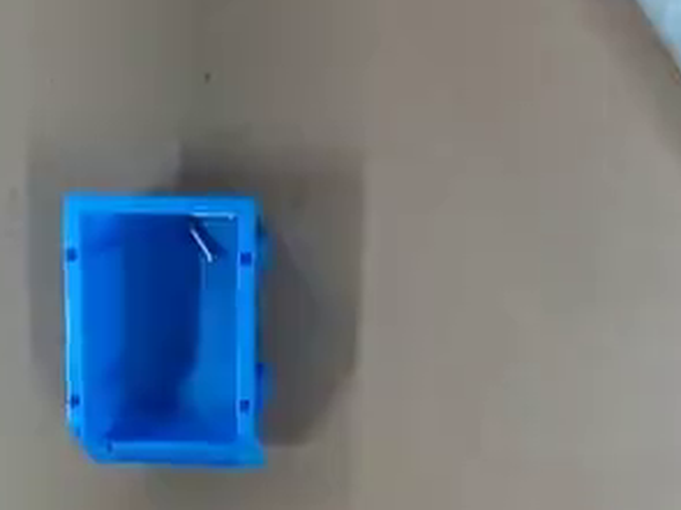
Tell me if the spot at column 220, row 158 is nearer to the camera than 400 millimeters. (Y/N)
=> N.
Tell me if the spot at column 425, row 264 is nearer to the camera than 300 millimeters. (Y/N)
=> N.
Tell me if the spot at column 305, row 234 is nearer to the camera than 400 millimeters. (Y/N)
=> N.
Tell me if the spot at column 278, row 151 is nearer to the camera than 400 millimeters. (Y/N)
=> N.
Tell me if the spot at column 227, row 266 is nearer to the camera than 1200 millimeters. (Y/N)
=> Y.
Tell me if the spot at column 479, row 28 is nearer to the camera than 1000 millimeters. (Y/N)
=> Y.
